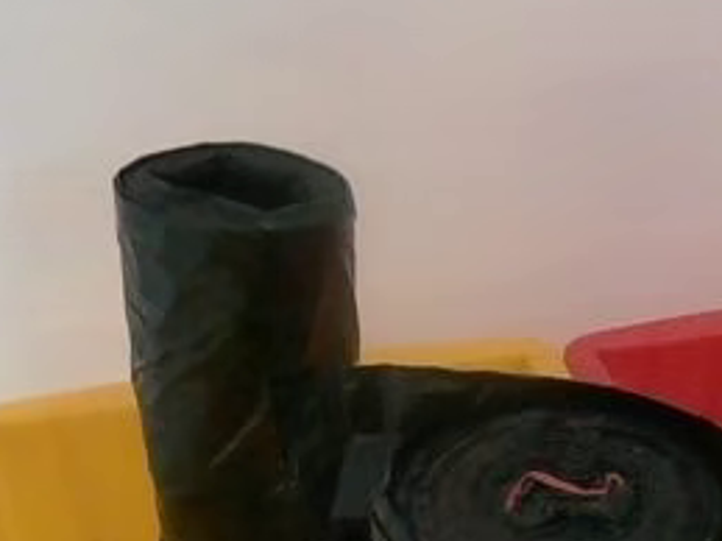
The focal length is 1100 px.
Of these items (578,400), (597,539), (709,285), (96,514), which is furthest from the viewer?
(709,285)

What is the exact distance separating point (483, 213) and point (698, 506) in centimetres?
28.8

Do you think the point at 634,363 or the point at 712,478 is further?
the point at 634,363

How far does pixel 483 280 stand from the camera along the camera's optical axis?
1.426 ft

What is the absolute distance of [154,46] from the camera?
1.263ft

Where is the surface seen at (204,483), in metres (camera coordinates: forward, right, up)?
(0.258, -0.036, -0.050)

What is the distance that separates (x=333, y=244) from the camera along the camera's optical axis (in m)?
0.243

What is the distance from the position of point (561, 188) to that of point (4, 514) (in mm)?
225

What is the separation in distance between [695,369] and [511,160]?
10.3 cm

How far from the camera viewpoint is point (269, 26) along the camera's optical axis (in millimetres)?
384

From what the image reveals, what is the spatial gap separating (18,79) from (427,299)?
16.4 centimetres

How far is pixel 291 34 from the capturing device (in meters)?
0.386

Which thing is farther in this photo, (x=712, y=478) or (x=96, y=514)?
(x=96, y=514)

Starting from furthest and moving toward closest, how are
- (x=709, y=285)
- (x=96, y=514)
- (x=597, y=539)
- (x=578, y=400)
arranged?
(x=709, y=285)
(x=96, y=514)
(x=578, y=400)
(x=597, y=539)

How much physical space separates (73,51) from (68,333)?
109 mm

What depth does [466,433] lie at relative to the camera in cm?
15.5

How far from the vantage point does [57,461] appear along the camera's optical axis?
1.220 feet

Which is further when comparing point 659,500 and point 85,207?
point 85,207

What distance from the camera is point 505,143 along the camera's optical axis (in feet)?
1.338

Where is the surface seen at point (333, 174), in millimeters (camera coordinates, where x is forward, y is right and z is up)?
(256, -6, 21)

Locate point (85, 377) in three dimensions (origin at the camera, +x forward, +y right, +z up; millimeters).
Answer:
(444, -106, -43)

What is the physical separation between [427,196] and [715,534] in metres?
0.290

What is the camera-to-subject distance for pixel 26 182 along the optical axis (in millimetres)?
405
